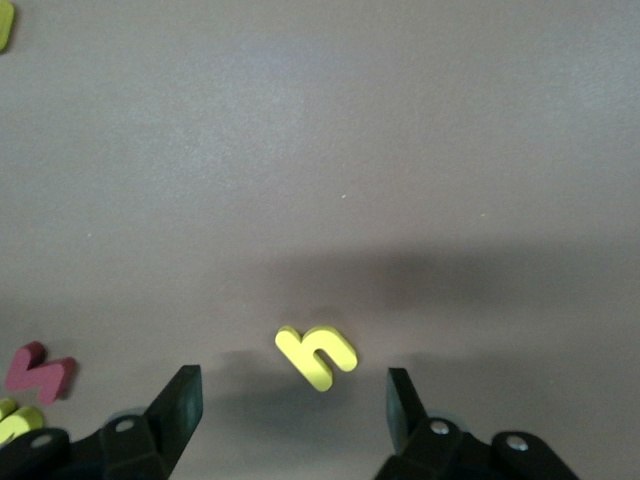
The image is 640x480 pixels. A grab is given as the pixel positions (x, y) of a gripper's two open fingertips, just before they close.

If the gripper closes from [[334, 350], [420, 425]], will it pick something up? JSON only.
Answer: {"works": false, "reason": "finger_hits_object"}

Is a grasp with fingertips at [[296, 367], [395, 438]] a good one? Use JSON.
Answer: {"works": false, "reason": "finger_hits_object"}

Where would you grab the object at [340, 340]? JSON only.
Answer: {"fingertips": [[278, 376], [356, 313]]}

